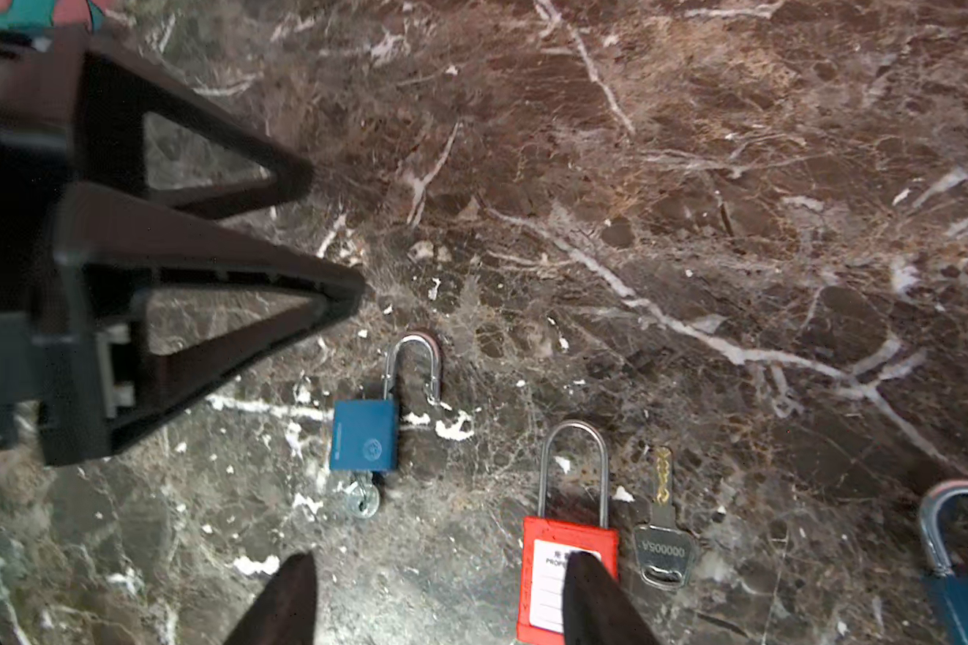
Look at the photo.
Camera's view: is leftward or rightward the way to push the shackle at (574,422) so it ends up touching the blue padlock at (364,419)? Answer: leftward
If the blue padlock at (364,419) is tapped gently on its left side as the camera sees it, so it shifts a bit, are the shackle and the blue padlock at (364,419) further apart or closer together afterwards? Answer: closer together
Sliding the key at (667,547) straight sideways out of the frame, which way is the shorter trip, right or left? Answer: right
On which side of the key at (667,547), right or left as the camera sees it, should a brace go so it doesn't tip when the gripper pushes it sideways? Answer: right
